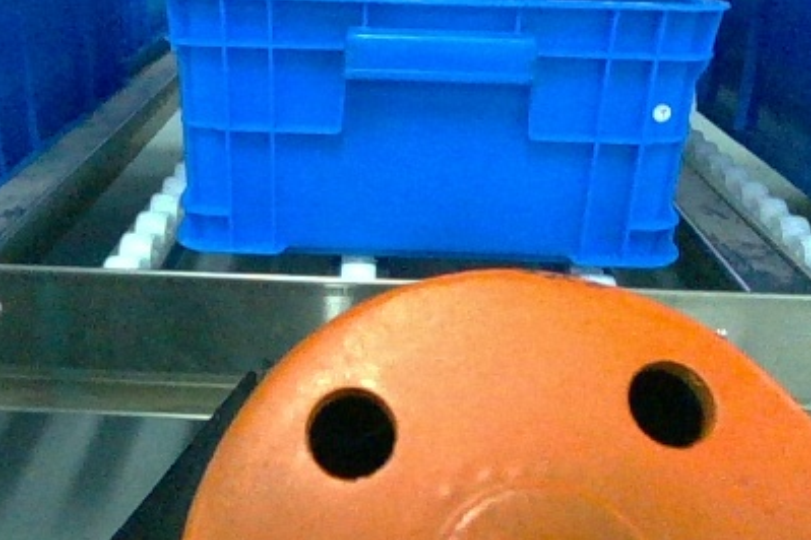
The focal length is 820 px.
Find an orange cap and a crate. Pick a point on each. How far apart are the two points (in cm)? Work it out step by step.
Orange cap: pixel (553, 496), depth ≈ 7.0 cm
Crate: pixel (438, 94), depth ≈ 44.9 cm
Offset across the image ≈ 9.4 cm
Depth offset = 44.9 - 7.0 = 37.9 cm
Total distance = sqrt(offset across the image^2 + depth offset^2) = sqrt(9.4^2 + 37.9^2) = 39.0 cm
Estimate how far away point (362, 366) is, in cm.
7.9
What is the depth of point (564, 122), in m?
0.457
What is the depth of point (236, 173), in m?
0.478
